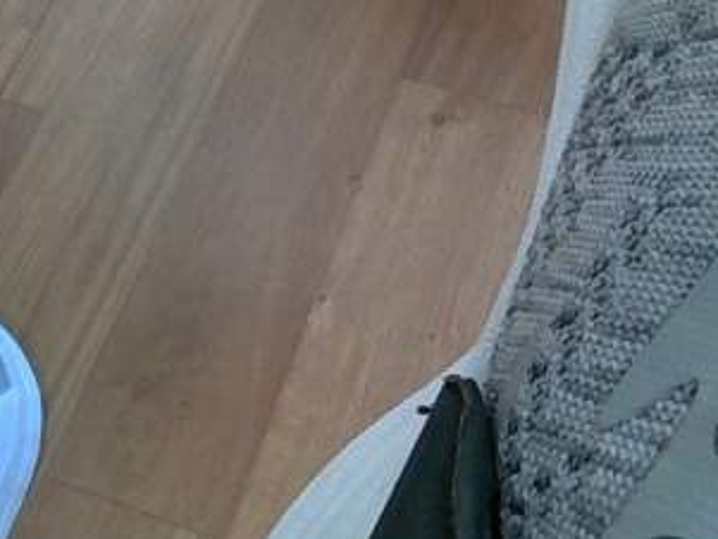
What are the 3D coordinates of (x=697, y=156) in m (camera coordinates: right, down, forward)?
(0.030, -0.010, 0.083)

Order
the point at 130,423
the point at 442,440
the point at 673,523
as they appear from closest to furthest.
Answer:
the point at 673,523 → the point at 442,440 → the point at 130,423

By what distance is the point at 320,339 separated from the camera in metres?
0.54

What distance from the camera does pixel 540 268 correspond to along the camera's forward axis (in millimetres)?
97

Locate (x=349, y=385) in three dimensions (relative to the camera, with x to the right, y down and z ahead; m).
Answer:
(-0.005, 0.062, 0.527)

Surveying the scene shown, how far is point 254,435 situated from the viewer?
52.2 cm

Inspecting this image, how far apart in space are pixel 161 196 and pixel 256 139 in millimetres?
68

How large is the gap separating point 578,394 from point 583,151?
2.9 cm

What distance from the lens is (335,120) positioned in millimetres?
588

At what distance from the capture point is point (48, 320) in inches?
21.83

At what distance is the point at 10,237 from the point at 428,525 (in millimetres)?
546

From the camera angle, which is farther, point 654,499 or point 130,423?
point 130,423

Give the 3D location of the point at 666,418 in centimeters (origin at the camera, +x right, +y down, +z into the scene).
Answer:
(2.3, 1.1, 7.2)

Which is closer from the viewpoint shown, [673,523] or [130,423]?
[673,523]

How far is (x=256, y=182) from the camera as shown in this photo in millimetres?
577

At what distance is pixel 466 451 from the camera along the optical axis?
0.281 ft

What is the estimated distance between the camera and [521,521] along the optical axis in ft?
0.26

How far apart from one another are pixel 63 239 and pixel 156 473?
0.15 m

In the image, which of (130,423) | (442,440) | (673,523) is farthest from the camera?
(130,423)

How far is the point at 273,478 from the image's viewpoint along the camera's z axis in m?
0.51

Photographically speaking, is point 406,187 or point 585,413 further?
point 406,187
